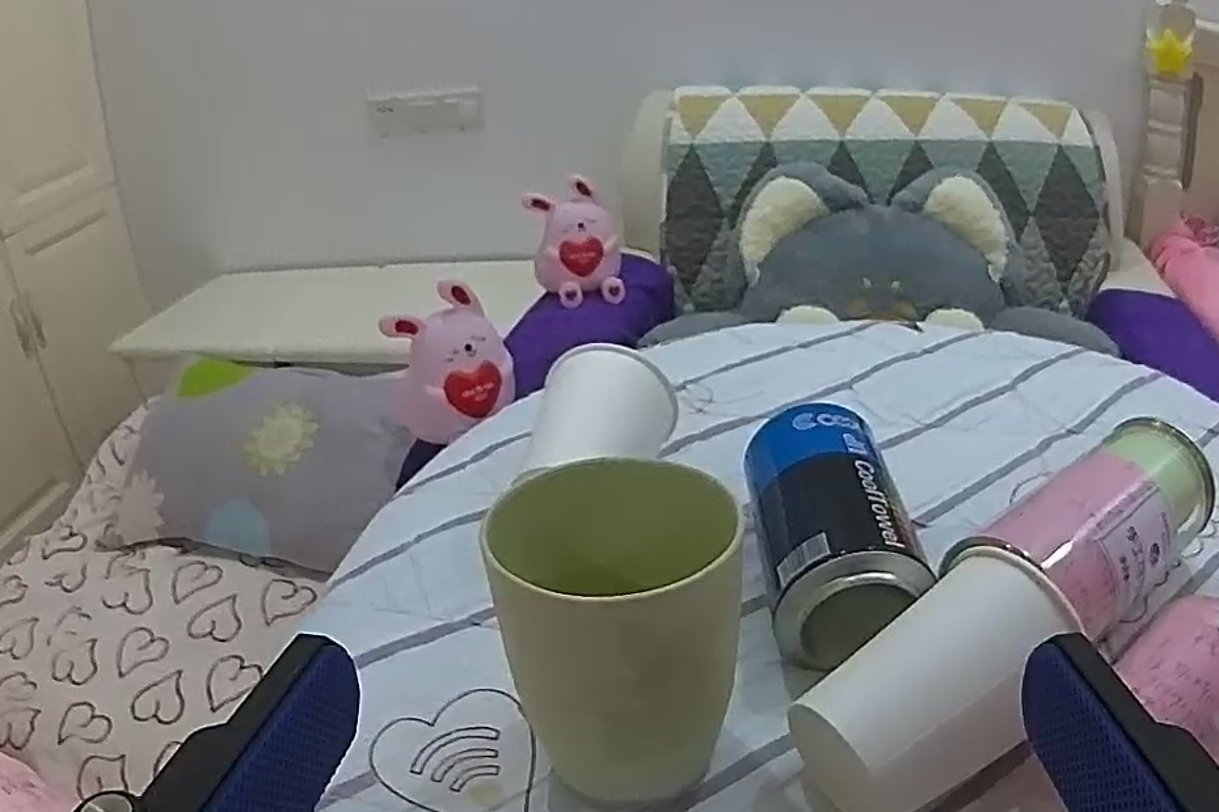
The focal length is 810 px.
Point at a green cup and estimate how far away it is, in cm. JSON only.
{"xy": [611, 561], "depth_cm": 27.6}
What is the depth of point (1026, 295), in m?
1.07
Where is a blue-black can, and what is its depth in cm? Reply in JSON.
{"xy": [844, 561], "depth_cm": 28.6}
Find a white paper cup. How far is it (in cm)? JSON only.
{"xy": [924, 707], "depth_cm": 22.8}
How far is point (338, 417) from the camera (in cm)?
108.2
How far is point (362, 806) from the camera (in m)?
0.25
